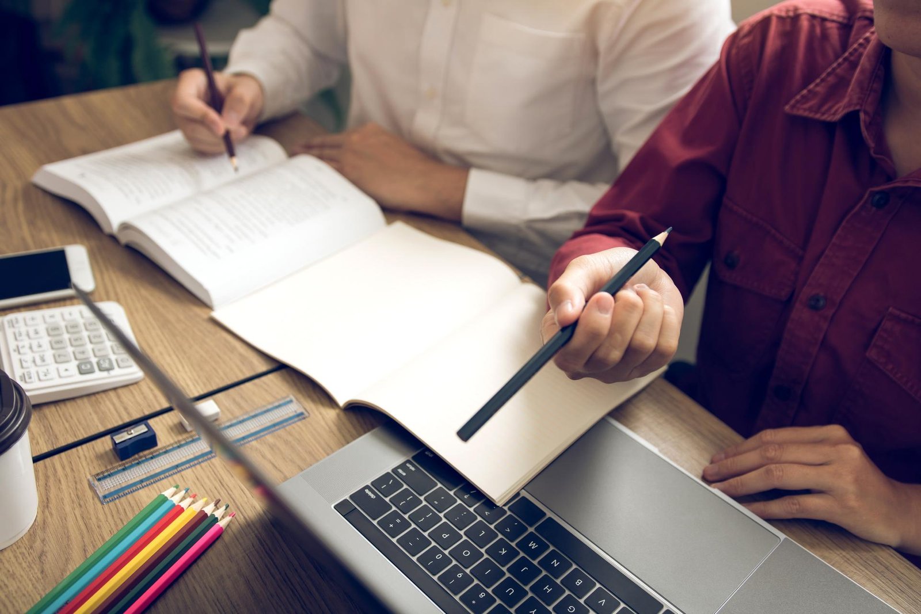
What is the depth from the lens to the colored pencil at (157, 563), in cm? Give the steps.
Edge pixels: (218, 499), (104, 613)
Physical span across the view ~ 11.8 cm
Span in the image = sqrt((218 - 104)**2 + (613 - 499)**2) = 161 px
Focal length ~ 680 px
Depth = focal length * physical span / span in the image = 680 * 11.8 / 161 = 49.8 cm
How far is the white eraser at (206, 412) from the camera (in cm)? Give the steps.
Edge pixels: (181, 423), (219, 407)
Physical span across the view ~ 3.9 cm
Span in the image = sqrt((219 - 181)**2 + (423 - 407)**2) = 41 px
Depth = focal length * physical span / span in the image = 680 * 3.9 / 41 = 64.7 cm
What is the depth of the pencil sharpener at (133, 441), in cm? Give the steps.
Edge pixels: (112, 449), (155, 433)
Physical span across the view ~ 4.0 cm
Span in the image = sqrt((155 - 112)**2 + (449 - 433)**2) = 46 px
Depth = focal length * physical span / span in the image = 680 * 4.0 / 46 = 59.1 cm
